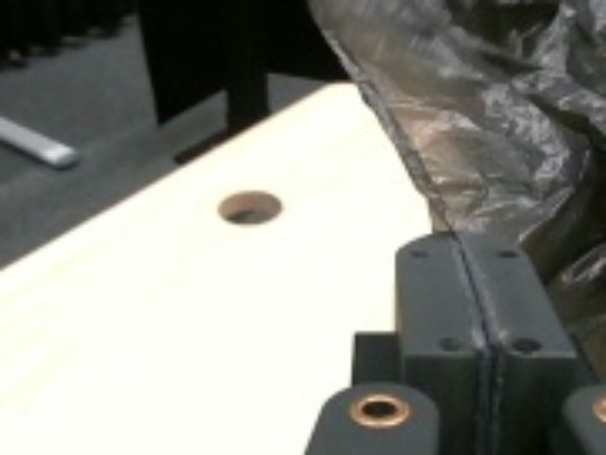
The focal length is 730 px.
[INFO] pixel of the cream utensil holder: no cream utensil holder in view
[INFO] depth of point (490, 359) (centimeters): 8.0
[INFO] estimated depth of point (128, 225) (centimeters): 55.6
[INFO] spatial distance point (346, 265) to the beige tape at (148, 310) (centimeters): no beige tape visible
